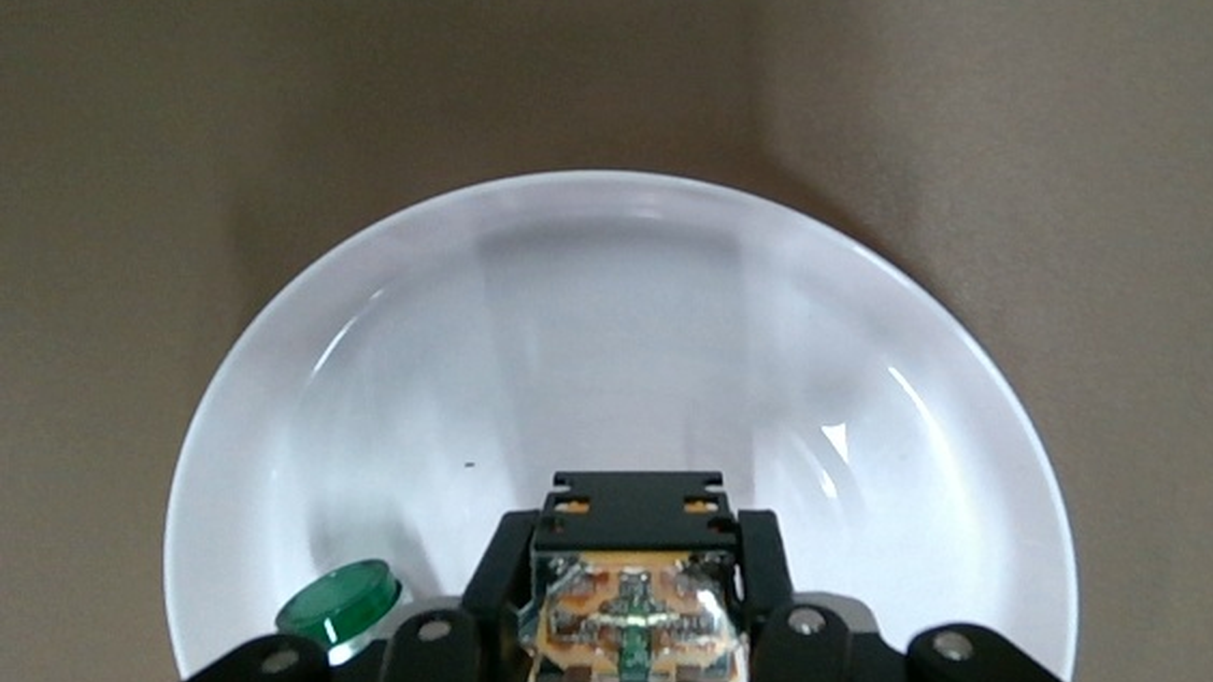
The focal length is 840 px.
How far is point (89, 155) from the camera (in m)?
0.173
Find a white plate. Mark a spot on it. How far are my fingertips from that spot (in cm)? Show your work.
Where the fingertips would meet: pixel (638, 554), depth ~ 16.4 cm
White plate: pixel (527, 328), depth ~ 16.9 cm
Forward = object depth - fingertip depth = 16.9 - 16.4 = 0.5 cm
Right of the fingertips ~ -2.3 cm
Down from the fingertips ~ -4.4 cm
Distance = sqrt(forward**2 + right**2 + down**2) = sqrt(0.5**2 + (-2.3)**2 + (-4.4)**2) = 5.0 cm
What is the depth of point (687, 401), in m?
0.171
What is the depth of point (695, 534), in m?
0.135
